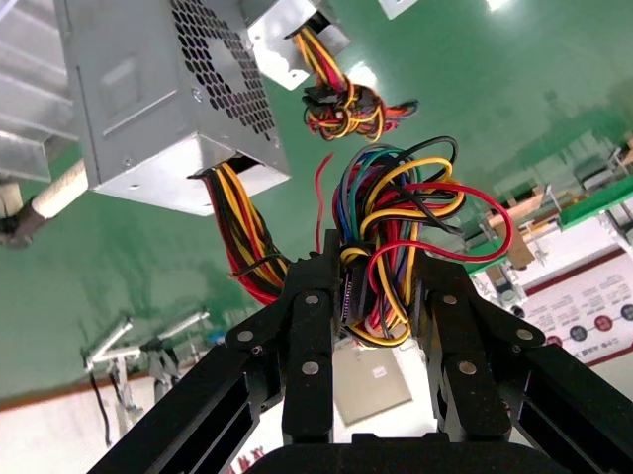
- Given the surface at (301,318) and the surface at (7,159), return the one farther from the camera.
- the surface at (7,159)
- I want to know how far the surface at (202,408) is from the surface at (301,318). Answer in centimetres.
- 3.1 cm
- From the camera's point of view, how much farther is the surface at (24,27) than the surface at (202,408), in centimetres?
- 26.4 cm
- Of the two, the surface at (32,116) and the surface at (361,99), which one is farther back?
- the surface at (32,116)
- Estimate depth: the surface at (70,188). Answer in centimetres.
- 48.2 cm
